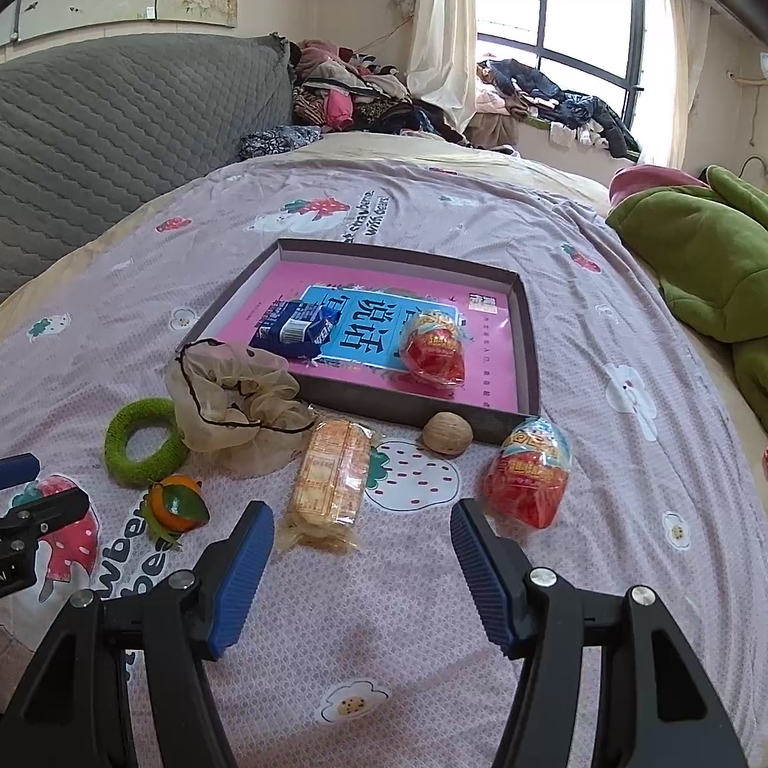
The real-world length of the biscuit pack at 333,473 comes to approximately 8.1 centimetres.
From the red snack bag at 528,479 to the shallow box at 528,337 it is 16.6 centimetres.
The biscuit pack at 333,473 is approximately 4.0 centimetres in width.
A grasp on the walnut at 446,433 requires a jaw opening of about 3.5 centimetres.
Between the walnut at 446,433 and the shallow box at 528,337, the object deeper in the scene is the shallow box.
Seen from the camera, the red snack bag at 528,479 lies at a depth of 19.5 centimetres.
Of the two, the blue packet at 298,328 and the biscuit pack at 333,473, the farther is the blue packet.
